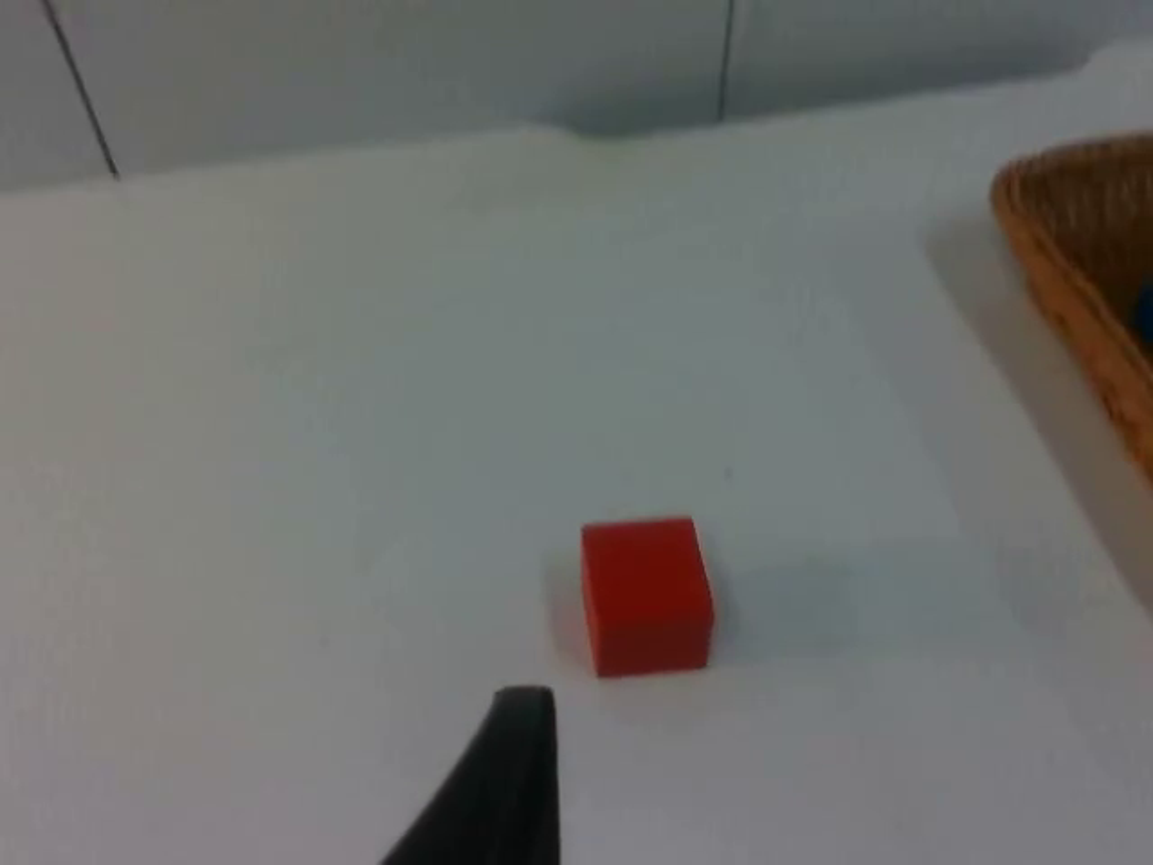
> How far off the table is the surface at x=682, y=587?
0.049m.
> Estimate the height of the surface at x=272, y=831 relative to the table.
0.000m.
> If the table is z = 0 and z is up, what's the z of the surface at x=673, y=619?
0.046m.
